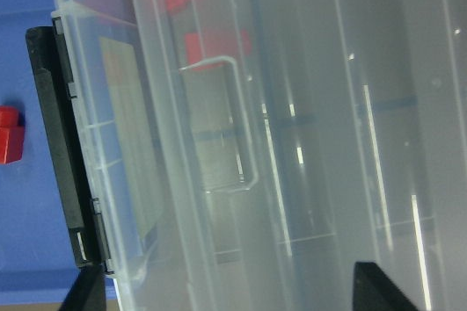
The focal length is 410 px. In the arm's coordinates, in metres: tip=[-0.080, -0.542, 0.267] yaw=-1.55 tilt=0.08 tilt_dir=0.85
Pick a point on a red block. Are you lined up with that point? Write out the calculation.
Red block: at (2, 137)
Spot straight below the gripper: (224, 165)
Offset right in the picture ≈ -0.223 m
Offset up in the picture ≈ 0.035 m
Picture right, in the arm's axes = (cos(yaw), sin(yaw)) = (cos(-1.55), sin(-1.55)) = (0.021, -1.000)
Picture up, in the arm's axes = (-sin(yaw), cos(yaw)) = (1.000, 0.021)
Move = offset right × picture right + offset up × picture up = -0.223 × (0.021, -1.000) + 0.035 × (1.000, 0.021) = (0.030, 0.224) m
Target = tip + move = (-0.080, -0.542) + (0.030, 0.224) = (-0.050, -0.318) m
Distance to move = √(0.030² + 0.224²) = 0.226 m
Lined up (within 0.02 m)? 0.226 ≥ 0.02, so no
